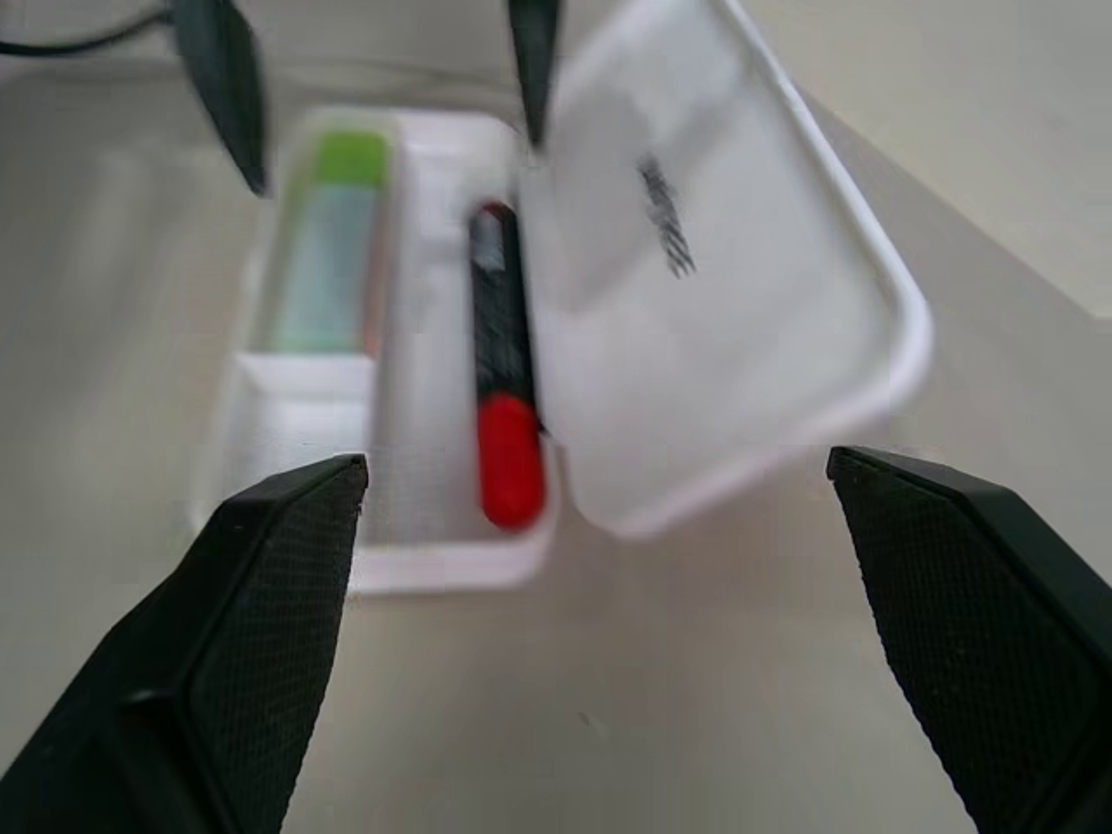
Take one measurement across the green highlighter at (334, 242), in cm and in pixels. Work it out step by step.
Actual span: about 3.3 cm
Edges: (291, 240), (382, 246)
Apparent span = sqrt((382 - 291)^2 + (246 - 240)^2) = 91 px
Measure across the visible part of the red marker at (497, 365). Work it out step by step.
Actual span: about 1.8 cm
Edges: (477, 366), (530, 364)
Apparent span = sqrt((530 - 477)^2 + (366 - 364)^2) = 53 px
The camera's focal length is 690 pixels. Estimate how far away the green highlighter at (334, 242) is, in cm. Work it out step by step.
Distance = focal length * actual span / apparent span = 690 * 3.3 / 91 = 25.0 cm
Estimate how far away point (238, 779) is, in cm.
6.2
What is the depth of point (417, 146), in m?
0.293
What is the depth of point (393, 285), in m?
0.269
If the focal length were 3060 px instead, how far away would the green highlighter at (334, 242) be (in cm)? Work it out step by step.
Distance = focal length * actual span / apparent span = 3060 * 3.3 / 91 = 111.0 cm
